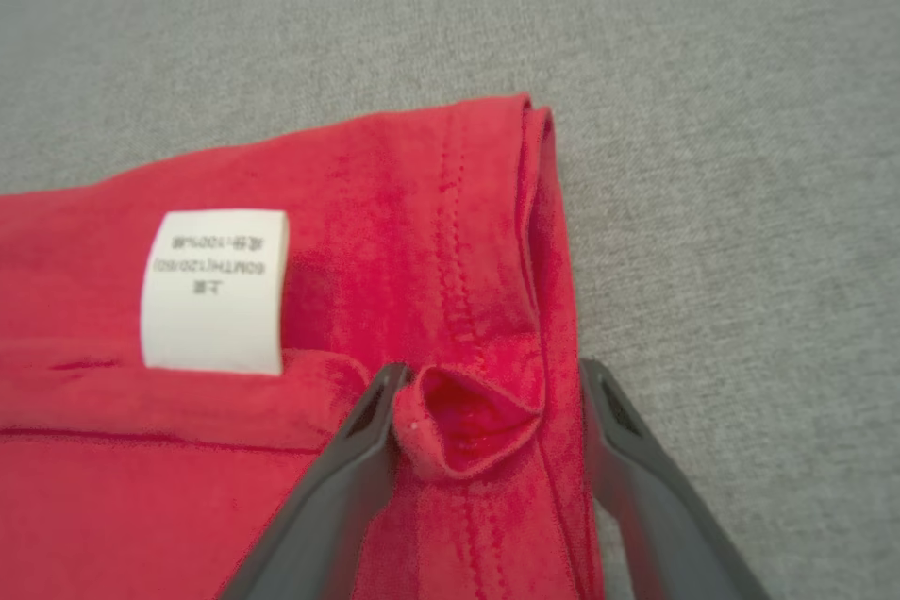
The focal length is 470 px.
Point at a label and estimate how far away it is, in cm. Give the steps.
Position in the image: (216, 260)
Edge pixels: (209, 370), (217, 209)
Size in pixels = sqrt((217 - 209)^2 + (370 - 209)^2) = 161 px
True size ≈ 3.3 cm
Depth = focal length * true size / size in pixels = 470 * 3.3 / 161 = 9.6 cm
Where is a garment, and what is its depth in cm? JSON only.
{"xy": [86, 475], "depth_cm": 10.8}
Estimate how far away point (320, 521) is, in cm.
6.9
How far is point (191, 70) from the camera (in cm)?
16.1
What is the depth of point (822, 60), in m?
0.114
